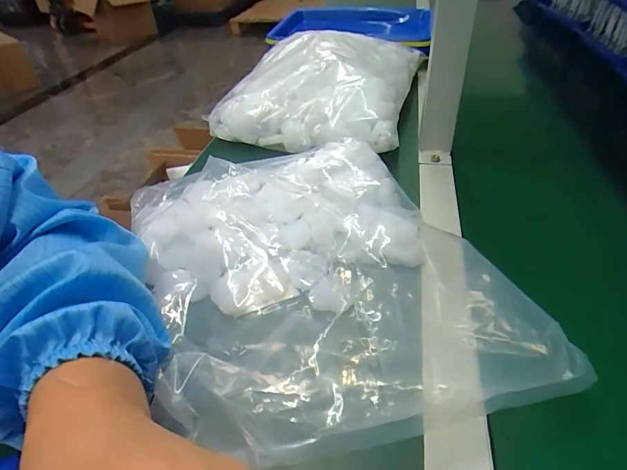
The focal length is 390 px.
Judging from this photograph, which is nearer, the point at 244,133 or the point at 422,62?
the point at 244,133

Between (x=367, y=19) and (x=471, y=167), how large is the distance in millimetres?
482

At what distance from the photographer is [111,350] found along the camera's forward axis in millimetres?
221

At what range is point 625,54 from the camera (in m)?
0.731

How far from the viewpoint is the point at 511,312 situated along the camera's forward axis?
292 millimetres

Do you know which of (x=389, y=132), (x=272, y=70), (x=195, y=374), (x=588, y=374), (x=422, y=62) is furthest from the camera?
(x=422, y=62)

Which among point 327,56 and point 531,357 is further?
point 327,56

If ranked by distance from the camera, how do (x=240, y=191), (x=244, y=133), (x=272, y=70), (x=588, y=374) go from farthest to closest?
(x=272, y=70) > (x=244, y=133) > (x=240, y=191) > (x=588, y=374)

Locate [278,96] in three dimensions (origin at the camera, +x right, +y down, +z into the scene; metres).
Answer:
(-0.046, -0.181, 0.511)

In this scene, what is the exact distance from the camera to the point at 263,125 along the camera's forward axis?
0.513 metres

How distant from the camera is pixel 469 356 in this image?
27.4cm

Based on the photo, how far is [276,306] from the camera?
33.4 cm

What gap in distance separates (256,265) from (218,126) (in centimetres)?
28.8

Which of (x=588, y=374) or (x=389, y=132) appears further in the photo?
(x=389, y=132)

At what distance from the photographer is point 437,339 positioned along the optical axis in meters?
0.293

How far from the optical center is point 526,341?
0.275m

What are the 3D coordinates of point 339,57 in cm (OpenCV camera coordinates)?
(3.5, -24.0, 52.9)

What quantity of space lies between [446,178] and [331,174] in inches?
7.45

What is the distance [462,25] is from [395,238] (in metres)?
0.226

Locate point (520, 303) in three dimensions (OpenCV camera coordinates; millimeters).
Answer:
(154, 50, 290)

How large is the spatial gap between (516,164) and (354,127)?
0.728 feet

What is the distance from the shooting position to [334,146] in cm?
45.2

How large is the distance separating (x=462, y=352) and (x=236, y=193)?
24.0 cm
